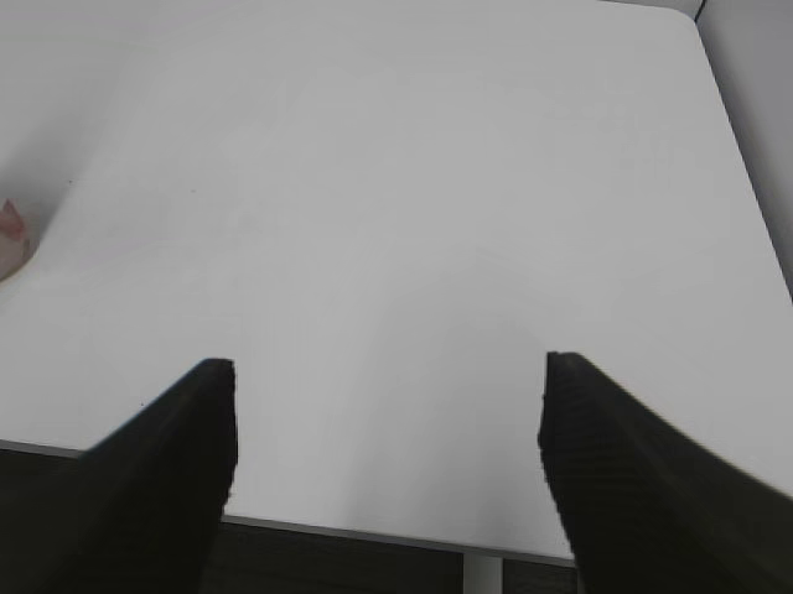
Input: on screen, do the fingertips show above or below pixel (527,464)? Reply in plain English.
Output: The fingertips appear above pixel (527,464) in the picture.
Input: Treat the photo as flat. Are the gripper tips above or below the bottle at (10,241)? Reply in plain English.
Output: The gripper tips appear below the bottle at (10,241) in the photo.
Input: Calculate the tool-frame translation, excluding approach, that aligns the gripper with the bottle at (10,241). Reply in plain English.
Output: The gripper should go 24.4 centimeters to the left and 7.2 centimeters down.
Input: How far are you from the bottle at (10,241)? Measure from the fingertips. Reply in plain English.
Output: 37.7 centimeters in a straight line.
